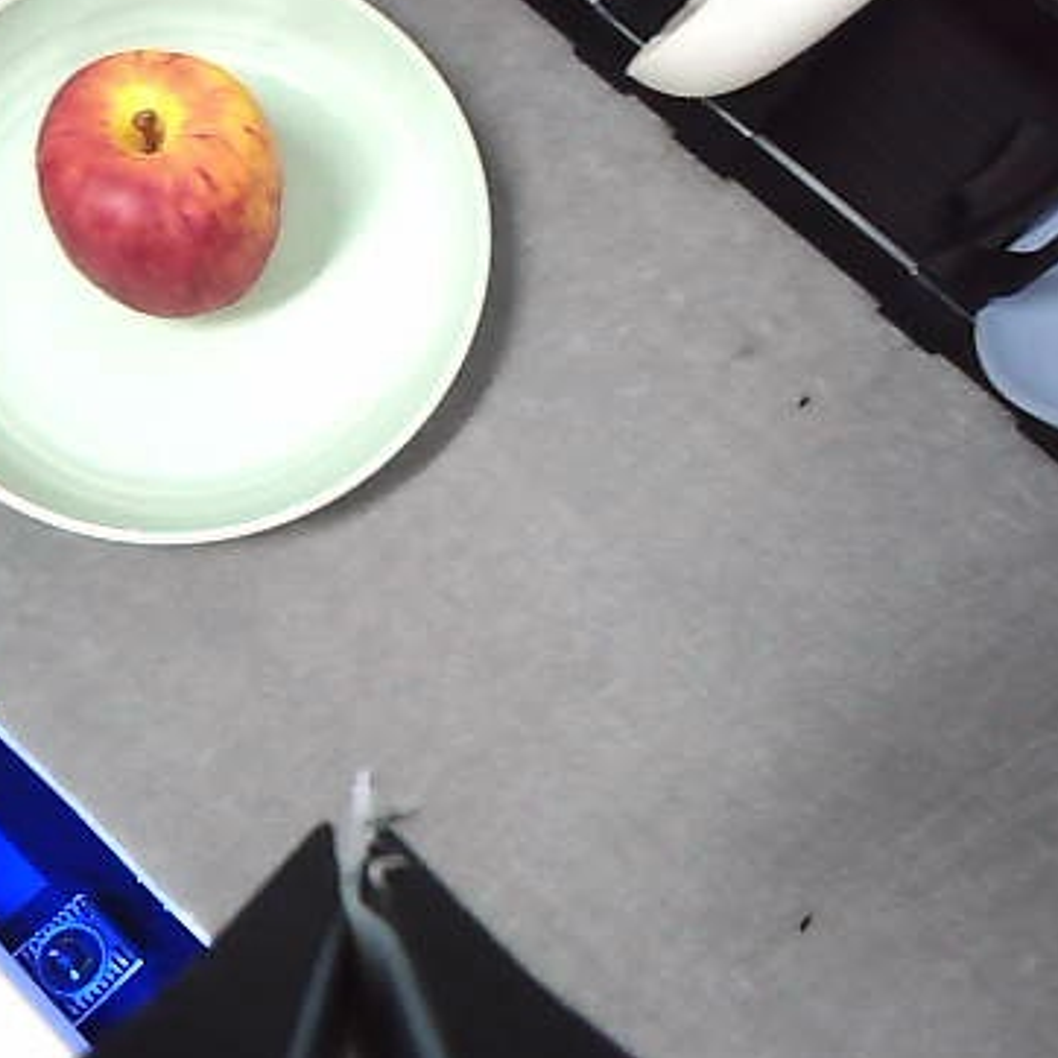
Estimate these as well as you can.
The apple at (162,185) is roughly 0.069m across.
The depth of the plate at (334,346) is 0.430m.
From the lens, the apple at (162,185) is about 0.366m away.
